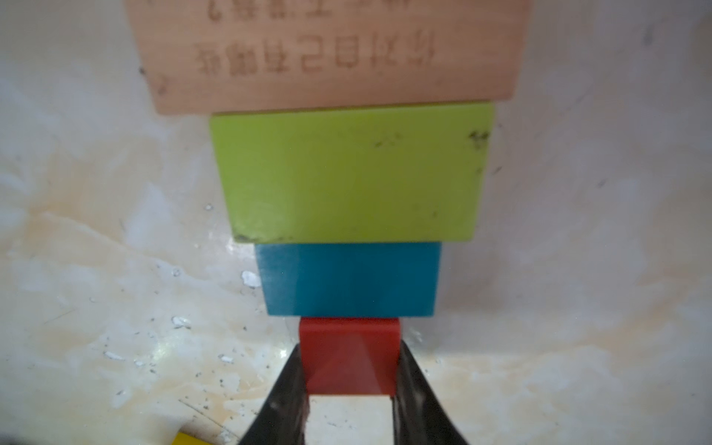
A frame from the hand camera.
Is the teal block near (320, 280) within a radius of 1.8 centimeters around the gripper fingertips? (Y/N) N
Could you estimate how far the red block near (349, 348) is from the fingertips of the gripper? 24 millimeters away.
